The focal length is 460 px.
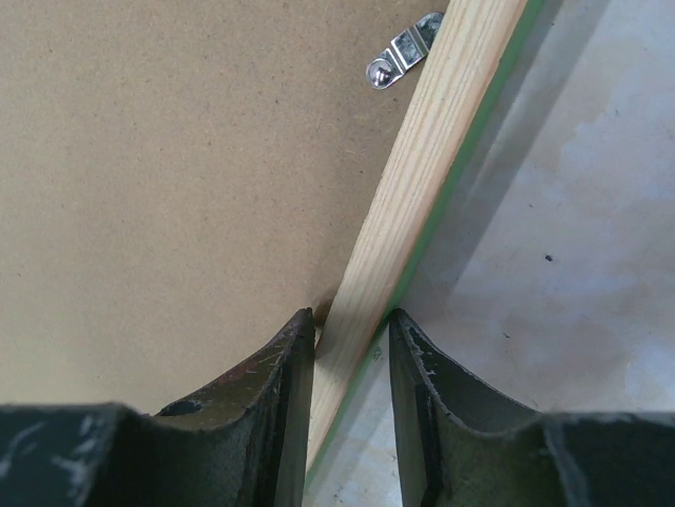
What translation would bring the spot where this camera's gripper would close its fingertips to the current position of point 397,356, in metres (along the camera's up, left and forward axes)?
(-0.005, -0.010, -0.031)

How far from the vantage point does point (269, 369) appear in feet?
0.307

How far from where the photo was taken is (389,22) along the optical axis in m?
0.109

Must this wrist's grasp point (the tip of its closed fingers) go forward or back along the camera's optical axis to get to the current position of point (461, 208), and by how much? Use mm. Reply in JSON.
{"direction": "back", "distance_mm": 22}

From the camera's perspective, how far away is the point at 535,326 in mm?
127

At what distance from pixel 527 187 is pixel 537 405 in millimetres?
68

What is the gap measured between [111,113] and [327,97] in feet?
0.290

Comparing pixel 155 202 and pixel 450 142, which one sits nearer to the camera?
pixel 450 142

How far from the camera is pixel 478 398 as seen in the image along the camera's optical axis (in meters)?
0.077

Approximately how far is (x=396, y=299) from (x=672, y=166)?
78 millimetres

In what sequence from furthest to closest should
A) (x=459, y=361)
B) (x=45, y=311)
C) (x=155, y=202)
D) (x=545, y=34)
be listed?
(x=45, y=311) > (x=155, y=202) > (x=459, y=361) > (x=545, y=34)

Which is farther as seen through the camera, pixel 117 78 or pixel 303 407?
pixel 117 78

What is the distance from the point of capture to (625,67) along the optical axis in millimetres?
97

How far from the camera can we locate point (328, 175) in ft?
0.431

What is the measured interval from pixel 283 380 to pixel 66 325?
0.193m

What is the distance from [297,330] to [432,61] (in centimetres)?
7.3

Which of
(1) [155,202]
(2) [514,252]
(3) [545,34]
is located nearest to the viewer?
(3) [545,34]

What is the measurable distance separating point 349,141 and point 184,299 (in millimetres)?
99

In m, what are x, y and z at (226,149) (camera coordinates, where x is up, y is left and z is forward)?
(0.033, 0.035, 0.146)

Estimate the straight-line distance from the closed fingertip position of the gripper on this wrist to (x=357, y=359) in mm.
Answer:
13

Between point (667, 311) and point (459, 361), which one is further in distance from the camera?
point (459, 361)

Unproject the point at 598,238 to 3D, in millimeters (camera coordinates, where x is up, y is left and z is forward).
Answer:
(4, -66, 111)

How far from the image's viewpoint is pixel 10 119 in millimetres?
197

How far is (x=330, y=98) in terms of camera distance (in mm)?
123

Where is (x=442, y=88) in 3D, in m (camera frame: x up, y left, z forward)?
(0.037, -0.024, 0.101)

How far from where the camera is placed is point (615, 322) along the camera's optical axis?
11.6 cm

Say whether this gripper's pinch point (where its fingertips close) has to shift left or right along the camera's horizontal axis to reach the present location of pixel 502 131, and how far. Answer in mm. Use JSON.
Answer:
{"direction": "right", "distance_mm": 37}
